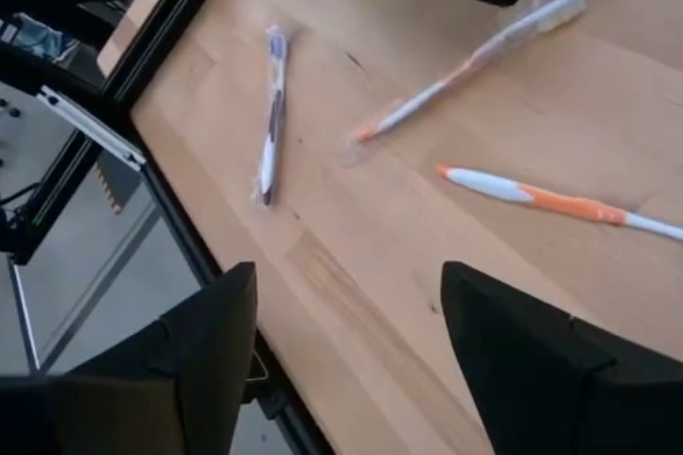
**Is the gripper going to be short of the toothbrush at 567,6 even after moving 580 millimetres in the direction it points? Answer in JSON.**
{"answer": false}

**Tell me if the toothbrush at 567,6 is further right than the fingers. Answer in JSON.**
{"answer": true}

